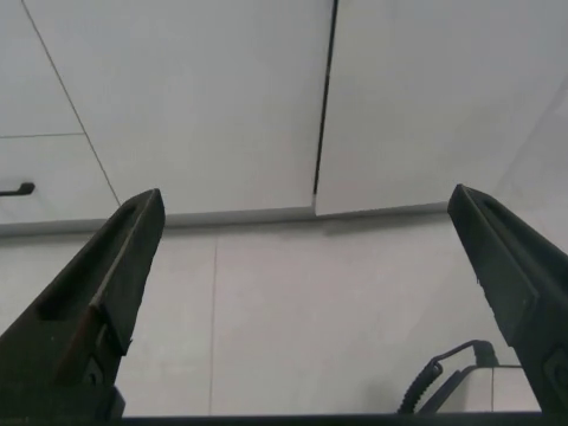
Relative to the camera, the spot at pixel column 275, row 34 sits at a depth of 509 millimetres.
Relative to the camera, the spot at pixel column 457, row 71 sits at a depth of 578 millimetres.
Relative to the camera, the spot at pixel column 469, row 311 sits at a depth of 765 millimetres.
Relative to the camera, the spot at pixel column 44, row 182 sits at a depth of 675 millimetres.
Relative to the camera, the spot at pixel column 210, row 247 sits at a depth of 842 millimetres.
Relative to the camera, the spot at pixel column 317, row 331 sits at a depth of 729 millimetres.
